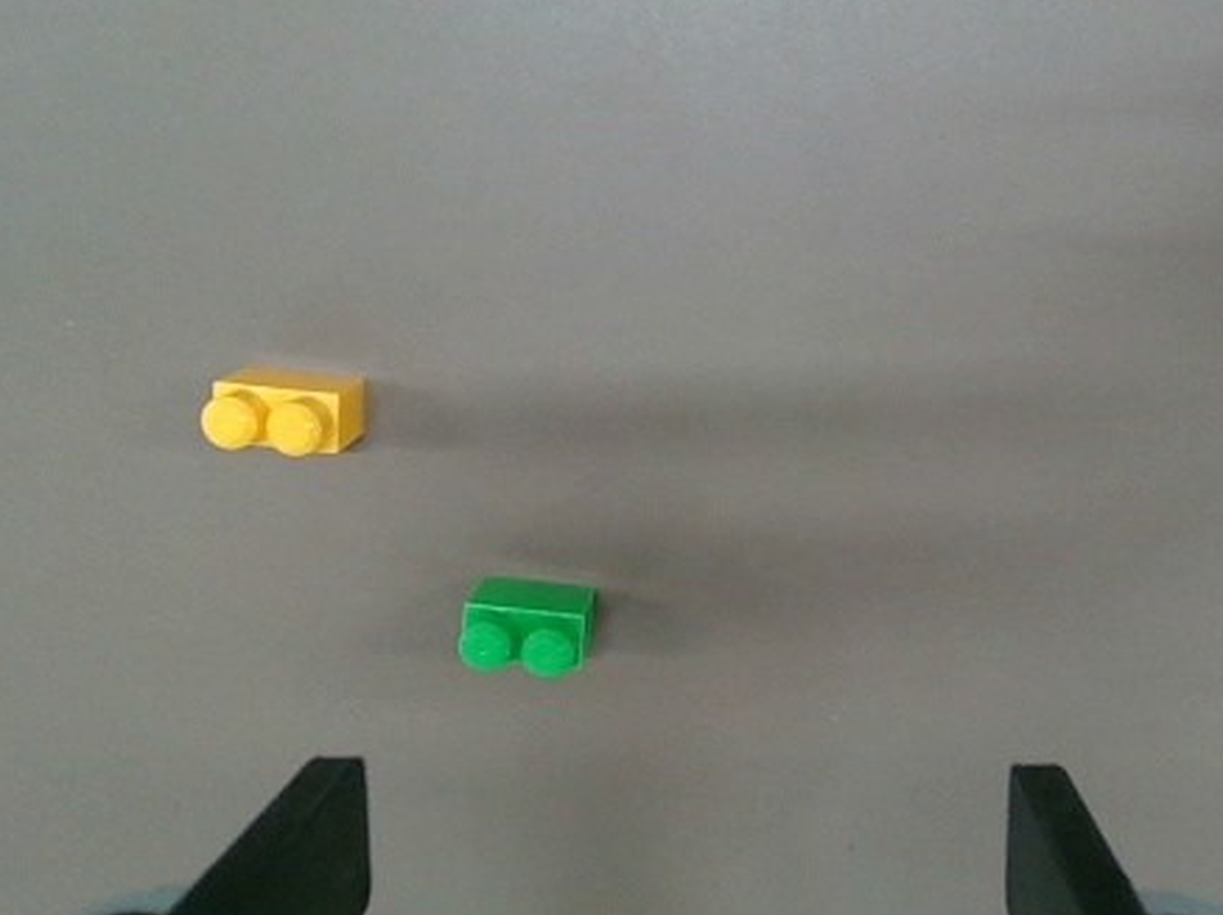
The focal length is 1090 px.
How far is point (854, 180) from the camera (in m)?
0.55
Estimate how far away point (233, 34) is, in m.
0.53
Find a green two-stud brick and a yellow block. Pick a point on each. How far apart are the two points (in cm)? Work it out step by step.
Green two-stud brick: at (524, 622), depth ≈ 56.0 cm
Yellow block: at (289, 412), depth ≈ 52.4 cm
Offset in the image plane ≈ 15.3 cm
Depth offset = 56.0 - 52.4 = 3.6 cm
Total distance = √(offset in the image plane² + depth offset²) = √(15.3² + 3.6²) = 15.7 cm
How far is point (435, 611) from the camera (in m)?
0.60
